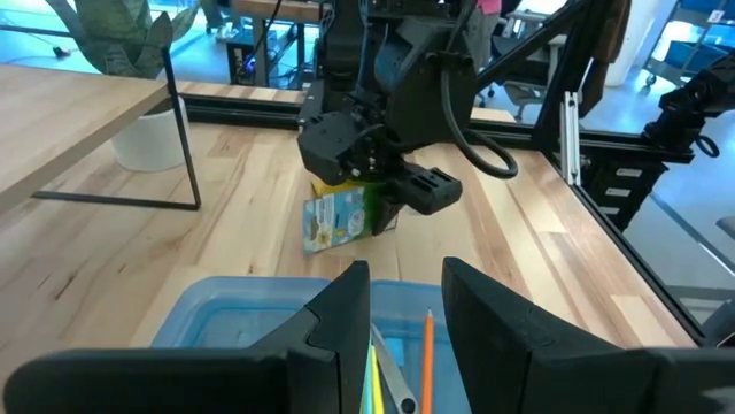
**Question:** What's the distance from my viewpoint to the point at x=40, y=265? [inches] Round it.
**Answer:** Looks like 13 in.

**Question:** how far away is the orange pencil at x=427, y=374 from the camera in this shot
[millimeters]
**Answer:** Close to 279 mm.

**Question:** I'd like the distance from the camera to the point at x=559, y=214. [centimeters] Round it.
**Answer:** 50 cm, roughly.

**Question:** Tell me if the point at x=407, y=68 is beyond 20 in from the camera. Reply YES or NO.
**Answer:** NO

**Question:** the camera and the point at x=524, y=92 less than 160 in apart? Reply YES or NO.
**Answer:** YES

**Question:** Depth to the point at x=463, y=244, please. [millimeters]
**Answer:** About 426 mm.

